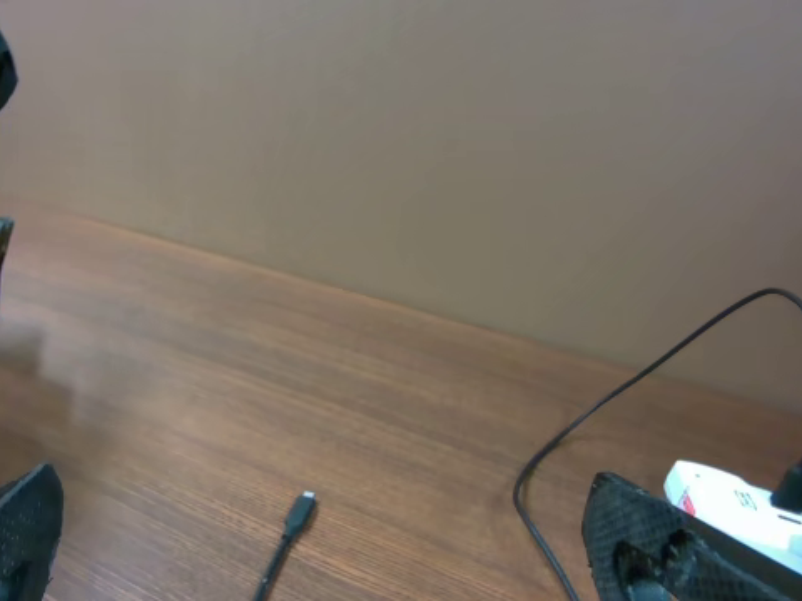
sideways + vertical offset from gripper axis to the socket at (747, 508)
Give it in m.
0.241 m to the right, then 0.165 m down
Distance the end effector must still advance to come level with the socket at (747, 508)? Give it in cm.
15.9 cm
